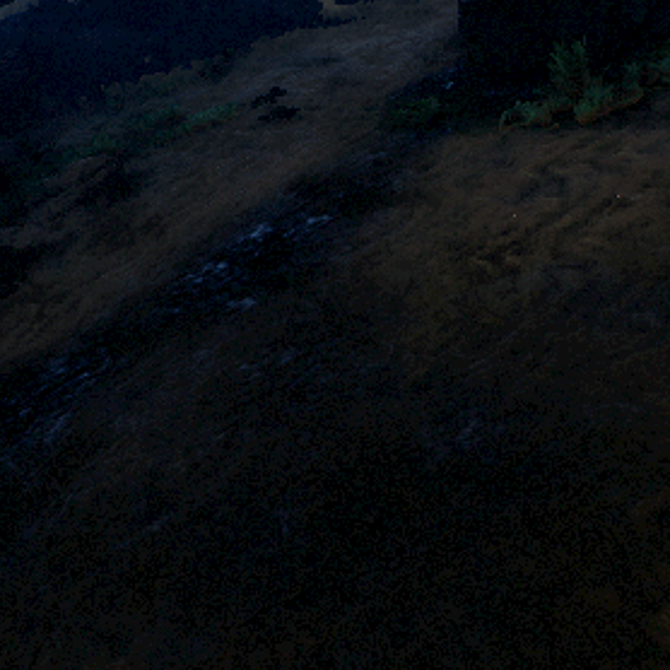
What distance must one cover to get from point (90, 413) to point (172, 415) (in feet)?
2.33

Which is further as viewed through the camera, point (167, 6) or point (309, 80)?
point (167, 6)

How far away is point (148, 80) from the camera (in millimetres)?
16695

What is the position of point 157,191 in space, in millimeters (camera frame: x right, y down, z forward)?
(-2076, -1638, 9331)

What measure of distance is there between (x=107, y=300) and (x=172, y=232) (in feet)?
4.28

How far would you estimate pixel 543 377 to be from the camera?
359 centimetres

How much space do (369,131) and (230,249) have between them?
2638 mm

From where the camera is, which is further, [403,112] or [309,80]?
[309,80]

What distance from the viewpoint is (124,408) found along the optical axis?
15.9 ft

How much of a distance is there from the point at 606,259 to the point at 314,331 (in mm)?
1794

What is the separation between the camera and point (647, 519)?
8.58 feet

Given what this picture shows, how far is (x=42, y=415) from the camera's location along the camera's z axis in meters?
5.14

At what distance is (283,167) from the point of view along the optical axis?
8.47m

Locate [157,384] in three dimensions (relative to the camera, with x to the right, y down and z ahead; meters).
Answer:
(-1.14, 0.34, 5.00)

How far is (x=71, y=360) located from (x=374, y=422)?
2909 millimetres

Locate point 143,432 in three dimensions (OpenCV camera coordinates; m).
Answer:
(-1.12, 0.59, 4.49)

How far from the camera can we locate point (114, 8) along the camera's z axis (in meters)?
17.8

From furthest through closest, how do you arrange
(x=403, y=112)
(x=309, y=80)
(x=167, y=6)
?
(x=167, y=6)
(x=309, y=80)
(x=403, y=112)

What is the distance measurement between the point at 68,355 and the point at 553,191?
3.77 meters

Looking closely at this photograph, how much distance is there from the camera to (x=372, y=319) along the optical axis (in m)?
4.80

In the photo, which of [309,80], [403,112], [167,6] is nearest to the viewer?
[403,112]

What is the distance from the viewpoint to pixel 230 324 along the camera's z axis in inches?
214
